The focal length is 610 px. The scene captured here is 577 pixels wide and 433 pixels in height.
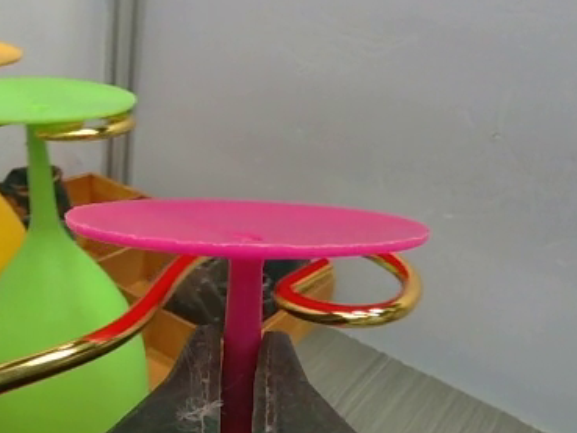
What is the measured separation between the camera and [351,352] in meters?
0.58

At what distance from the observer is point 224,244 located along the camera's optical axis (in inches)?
3.86

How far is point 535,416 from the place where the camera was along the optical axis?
586mm

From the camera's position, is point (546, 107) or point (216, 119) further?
point (216, 119)

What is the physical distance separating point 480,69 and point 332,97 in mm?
143

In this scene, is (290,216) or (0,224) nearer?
(290,216)

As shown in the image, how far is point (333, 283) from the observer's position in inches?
24.30

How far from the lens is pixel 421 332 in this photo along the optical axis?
629mm

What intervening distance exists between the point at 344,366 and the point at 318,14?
1.099 ft

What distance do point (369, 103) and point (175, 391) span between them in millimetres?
532

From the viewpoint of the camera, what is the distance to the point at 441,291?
1.998ft

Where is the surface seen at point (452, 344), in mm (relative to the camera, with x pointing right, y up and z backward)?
(164, -129, -615)

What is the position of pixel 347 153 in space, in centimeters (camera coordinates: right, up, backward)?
(5.8, 6.1, -62.8)

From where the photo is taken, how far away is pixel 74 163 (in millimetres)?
745

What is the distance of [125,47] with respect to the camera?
72.6 cm

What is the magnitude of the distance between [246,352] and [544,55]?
0.48m

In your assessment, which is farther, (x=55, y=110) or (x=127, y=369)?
(x=127, y=369)
